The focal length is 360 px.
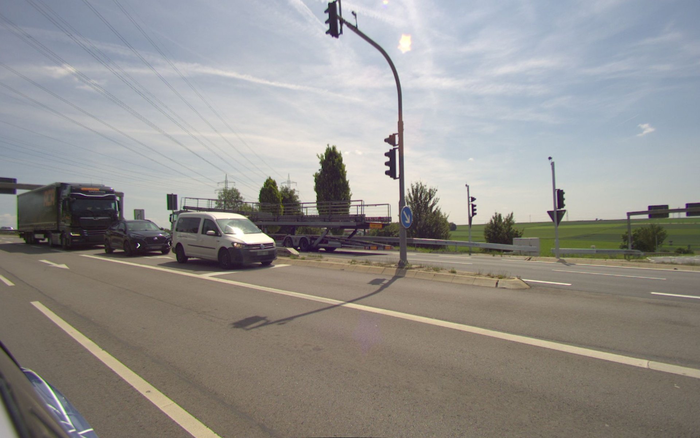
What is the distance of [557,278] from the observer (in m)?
9.47

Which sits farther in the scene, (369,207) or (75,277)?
(369,207)

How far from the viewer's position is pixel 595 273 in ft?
37.0

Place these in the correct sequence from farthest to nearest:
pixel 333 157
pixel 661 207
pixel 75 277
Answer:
pixel 661 207
pixel 333 157
pixel 75 277

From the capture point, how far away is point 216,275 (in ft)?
33.9

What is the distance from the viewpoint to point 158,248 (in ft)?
54.9

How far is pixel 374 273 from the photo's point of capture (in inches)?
390

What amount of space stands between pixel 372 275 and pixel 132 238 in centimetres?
1235

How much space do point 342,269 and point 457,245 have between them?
1522 centimetres

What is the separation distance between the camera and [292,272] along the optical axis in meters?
10.2

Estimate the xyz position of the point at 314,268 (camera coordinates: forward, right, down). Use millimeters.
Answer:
(11150, -928, 1524)

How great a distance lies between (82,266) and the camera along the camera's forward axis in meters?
13.0

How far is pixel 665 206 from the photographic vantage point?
50723 millimetres

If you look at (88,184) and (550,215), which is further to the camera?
(88,184)

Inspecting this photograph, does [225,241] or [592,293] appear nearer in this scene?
[592,293]

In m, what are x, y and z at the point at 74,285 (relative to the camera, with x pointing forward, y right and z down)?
(8.77, -6.50, 1.59)

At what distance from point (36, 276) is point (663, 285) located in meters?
16.7

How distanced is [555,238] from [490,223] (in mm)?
27270

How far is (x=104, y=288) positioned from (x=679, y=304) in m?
11.4

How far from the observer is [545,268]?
12860 millimetres

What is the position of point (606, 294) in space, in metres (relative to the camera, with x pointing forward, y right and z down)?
(7.11, 5.13, 1.44)

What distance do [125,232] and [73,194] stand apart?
6.75 metres

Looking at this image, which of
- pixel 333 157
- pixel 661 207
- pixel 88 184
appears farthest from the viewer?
pixel 661 207
